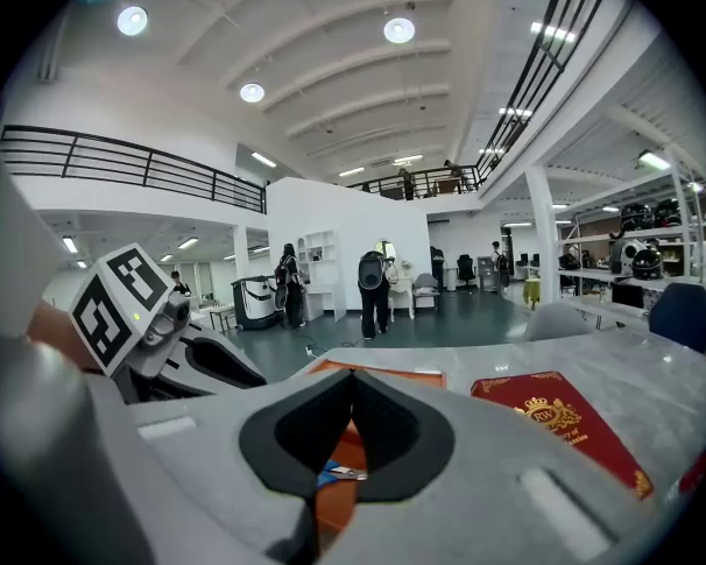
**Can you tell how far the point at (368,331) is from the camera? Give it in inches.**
~82.7 inches

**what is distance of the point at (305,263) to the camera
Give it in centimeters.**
~370.6 centimeters

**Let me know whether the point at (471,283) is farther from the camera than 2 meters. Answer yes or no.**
Yes

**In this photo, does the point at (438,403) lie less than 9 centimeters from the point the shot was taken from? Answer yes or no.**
Yes

